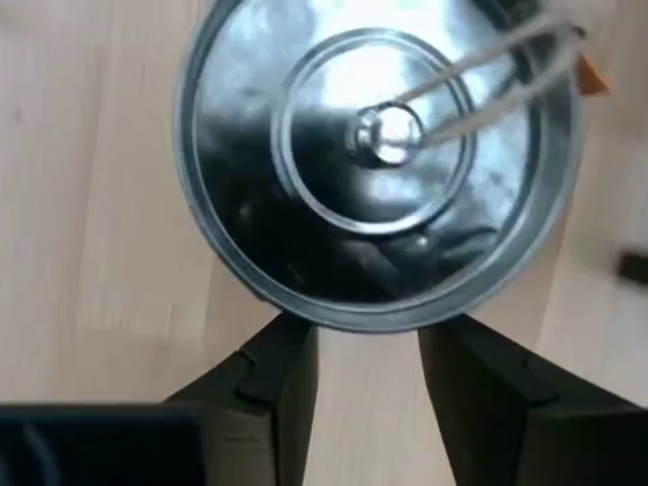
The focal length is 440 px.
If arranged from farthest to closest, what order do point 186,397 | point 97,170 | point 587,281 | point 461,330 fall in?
point 587,281 → point 97,170 → point 461,330 → point 186,397

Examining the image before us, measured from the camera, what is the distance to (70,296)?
164mm

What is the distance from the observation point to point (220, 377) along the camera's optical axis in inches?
2.60

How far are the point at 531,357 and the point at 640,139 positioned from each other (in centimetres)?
16.1

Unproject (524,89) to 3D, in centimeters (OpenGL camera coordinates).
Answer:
(4.0, 3.1, -8.7)

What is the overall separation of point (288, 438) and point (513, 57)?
82 mm

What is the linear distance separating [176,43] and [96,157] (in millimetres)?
49

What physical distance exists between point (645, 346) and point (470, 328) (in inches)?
6.59

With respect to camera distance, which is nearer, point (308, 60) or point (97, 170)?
point (308, 60)

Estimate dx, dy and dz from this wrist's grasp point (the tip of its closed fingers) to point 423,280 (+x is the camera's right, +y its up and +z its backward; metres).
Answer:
(0.007, 0.011, 0.017)

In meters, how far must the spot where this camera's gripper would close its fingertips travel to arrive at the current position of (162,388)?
0.107

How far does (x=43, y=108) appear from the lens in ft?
0.504

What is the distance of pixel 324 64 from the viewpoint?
0.282 ft

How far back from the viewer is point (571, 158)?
0.088m

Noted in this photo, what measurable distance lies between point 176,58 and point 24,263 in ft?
0.300

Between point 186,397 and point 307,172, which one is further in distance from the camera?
point 307,172

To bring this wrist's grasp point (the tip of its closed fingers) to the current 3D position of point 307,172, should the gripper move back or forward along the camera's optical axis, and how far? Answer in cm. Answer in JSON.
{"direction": "back", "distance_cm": 2.0}

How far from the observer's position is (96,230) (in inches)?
6.36

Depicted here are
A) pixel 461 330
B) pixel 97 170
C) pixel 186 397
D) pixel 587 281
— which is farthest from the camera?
pixel 587 281

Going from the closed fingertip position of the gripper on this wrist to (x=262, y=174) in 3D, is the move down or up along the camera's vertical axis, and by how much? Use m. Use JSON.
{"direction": "up", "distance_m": 0.032}

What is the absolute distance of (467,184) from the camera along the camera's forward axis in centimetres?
9.1

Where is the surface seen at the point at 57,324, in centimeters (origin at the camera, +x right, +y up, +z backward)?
(-9.9, -3.0, -16.5)

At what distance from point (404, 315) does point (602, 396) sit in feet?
0.128

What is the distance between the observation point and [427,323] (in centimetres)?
9.2

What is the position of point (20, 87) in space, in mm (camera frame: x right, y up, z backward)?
(-103, 53, -152)

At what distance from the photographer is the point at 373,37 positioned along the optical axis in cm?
8.6
